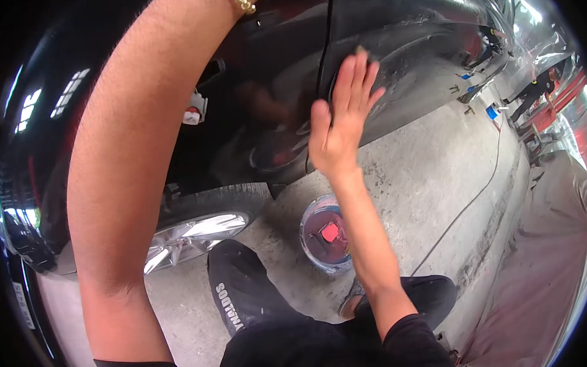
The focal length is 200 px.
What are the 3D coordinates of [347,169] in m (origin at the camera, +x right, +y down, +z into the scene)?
(0.083, -0.021, 0.298)

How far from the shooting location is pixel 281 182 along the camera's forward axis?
547 millimetres

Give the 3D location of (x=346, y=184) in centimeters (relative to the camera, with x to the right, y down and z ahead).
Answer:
(8.3, 0.2, 30.3)

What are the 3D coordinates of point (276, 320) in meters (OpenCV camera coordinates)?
(-0.049, 0.351, 0.424)

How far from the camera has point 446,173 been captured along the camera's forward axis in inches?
42.63

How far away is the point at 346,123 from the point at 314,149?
0.058 metres

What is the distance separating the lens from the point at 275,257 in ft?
2.653

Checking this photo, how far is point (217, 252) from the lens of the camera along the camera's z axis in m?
0.548

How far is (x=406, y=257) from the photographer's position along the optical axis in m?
0.859

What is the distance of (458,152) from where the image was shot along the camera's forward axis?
116.4 cm

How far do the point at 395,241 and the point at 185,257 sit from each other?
0.961m

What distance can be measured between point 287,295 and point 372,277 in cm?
56.6

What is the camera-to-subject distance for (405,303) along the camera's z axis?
9.99 inches

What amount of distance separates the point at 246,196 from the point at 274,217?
1.496 ft

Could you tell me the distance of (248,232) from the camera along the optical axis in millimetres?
823

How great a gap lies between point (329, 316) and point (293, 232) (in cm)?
41.6

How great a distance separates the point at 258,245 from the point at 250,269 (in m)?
0.274

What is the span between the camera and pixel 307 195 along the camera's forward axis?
3.022 ft
